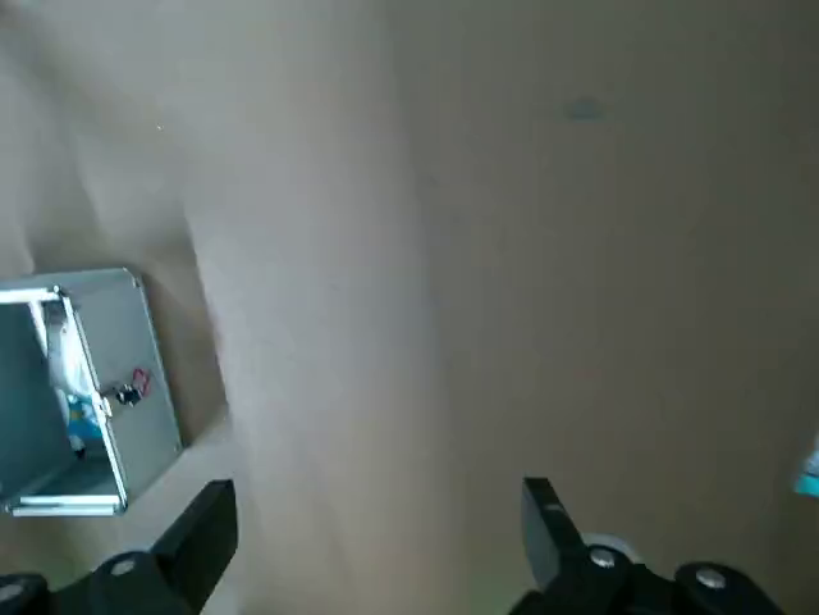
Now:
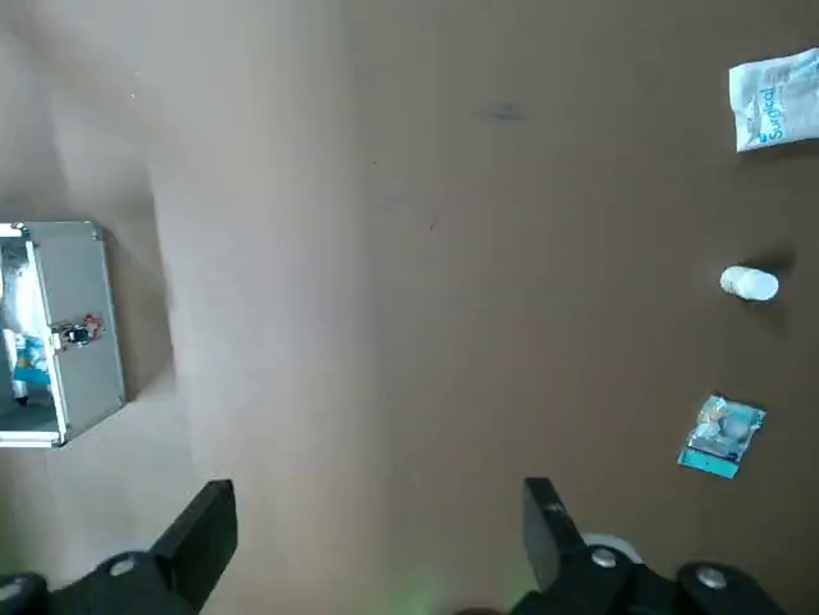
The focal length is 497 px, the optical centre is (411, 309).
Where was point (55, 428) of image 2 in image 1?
[116, 492]
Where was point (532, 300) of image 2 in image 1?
[617, 320]
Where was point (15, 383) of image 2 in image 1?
[72, 438]
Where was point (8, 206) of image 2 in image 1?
[43, 256]
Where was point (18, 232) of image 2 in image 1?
[55, 296]
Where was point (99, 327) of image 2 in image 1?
[148, 381]
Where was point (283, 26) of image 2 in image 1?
[316, 32]
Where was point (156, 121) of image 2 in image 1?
[186, 152]
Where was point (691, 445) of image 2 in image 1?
[809, 471]
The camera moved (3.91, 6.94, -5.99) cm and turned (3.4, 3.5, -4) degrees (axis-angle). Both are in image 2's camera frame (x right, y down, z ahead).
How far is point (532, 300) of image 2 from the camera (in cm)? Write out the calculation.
In image 1: (617, 320)
Lens distortion: small
With the camera's turn undone = (617, 320) rotated by (-3.4, -3.5, 4) degrees = (581, 362)
Disparity in y = 362 - 300 = 62 px
Pixels from centre = 362 - 309 = 53 px
Depth = (focal length · move down - pixels from centre · move ahead) / disparity = (497 · 6.94 - 53 · (-5.99)) / 62 = (3449.18 - (-317.47)) / 62 = 3766.65 / 62 = 60.8 cm
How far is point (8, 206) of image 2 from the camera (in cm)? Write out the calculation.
In image 1: (43, 256)
Lens distortion: small
With the camera's turn undone = (43, 256) rotated by (-3.4, -3.5, 4) degrees = (0, 256)
Disparity in y = 256 - 206 = 50 px
Pixels from centre = 256 - 309 = -53 px
Depth = (focal length · move down - pixels from centre · move ahead) / disparity = (497 · 6.94 - (-53) · (-5.99)) / 50 = (3449.18 - 317.47) / 50 = 3131.71 / 50 = 62.6 cm
